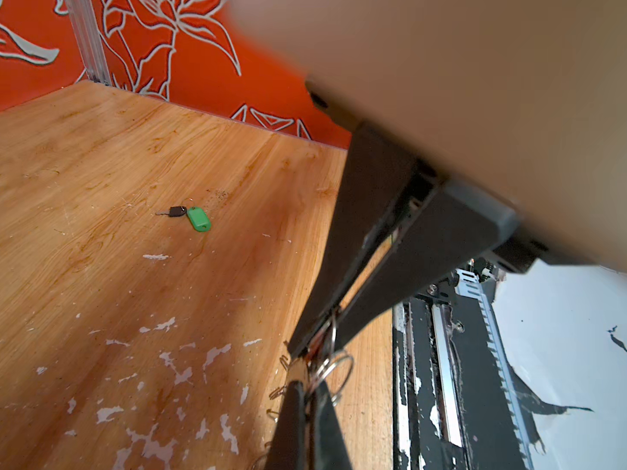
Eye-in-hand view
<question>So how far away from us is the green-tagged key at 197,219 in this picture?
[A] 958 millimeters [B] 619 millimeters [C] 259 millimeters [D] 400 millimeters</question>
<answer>D</answer>
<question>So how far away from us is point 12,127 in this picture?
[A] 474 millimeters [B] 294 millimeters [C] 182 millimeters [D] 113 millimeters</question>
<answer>A</answer>
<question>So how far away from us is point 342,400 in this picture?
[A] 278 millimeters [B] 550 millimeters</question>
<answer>A</answer>
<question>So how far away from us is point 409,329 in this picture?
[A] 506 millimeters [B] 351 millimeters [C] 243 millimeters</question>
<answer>B</answer>
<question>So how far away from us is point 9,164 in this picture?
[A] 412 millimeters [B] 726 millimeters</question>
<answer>A</answer>
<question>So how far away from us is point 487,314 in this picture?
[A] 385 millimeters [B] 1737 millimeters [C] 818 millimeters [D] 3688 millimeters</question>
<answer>A</answer>
